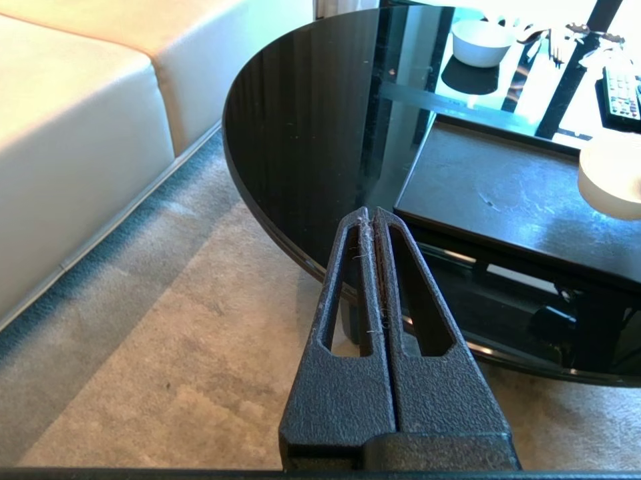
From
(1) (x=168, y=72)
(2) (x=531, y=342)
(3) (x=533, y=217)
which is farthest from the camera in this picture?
(1) (x=168, y=72)

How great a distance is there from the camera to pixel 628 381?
1.294ft

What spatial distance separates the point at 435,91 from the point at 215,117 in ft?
2.123

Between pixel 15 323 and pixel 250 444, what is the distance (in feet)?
1.879

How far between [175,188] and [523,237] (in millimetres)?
974

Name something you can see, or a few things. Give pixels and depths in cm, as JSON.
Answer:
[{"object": "dish", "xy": [627, 177], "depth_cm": 48.3}, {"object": "black tray", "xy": [506, 199], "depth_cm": 55.6}]

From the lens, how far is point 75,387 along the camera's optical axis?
82.2 centimetres

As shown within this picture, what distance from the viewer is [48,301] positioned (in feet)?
3.155

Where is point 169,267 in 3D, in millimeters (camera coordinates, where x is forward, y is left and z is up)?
(1033, 354, -66)

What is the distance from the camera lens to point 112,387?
821 mm

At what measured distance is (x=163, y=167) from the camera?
105.1 cm

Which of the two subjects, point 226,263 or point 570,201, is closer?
point 570,201

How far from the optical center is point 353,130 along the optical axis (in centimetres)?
65.7

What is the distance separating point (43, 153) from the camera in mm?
716

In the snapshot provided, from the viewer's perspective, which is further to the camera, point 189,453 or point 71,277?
point 71,277

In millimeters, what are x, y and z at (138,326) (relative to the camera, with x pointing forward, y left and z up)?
(918, 381, -181)

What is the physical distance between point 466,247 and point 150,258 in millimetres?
797

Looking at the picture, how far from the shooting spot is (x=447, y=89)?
0.770m
